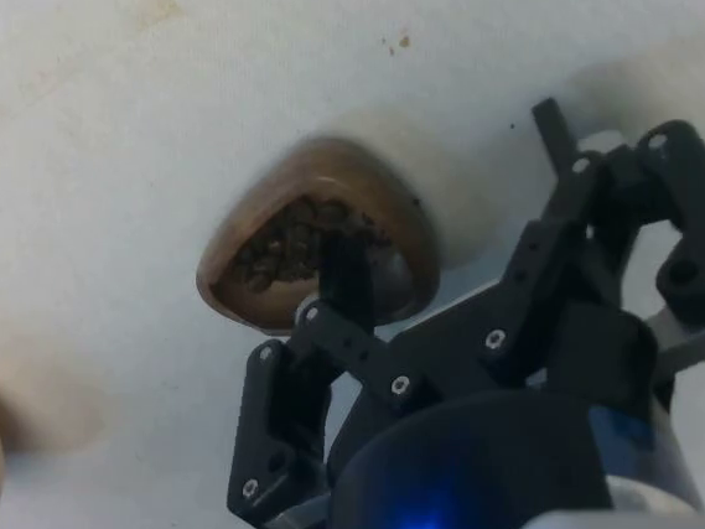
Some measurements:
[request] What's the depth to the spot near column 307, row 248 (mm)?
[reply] 290
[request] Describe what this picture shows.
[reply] A black robotic gripper reaches over a brown, rounded-triangular bowl holding small dark brown pieces on a whitish surface.
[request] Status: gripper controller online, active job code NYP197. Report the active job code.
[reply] The active job code is NYP197.
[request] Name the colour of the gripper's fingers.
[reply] Black
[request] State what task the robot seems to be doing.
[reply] Reaching into or grasping a container
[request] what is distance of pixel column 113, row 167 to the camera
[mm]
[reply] 285
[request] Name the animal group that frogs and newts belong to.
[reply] Amphibians
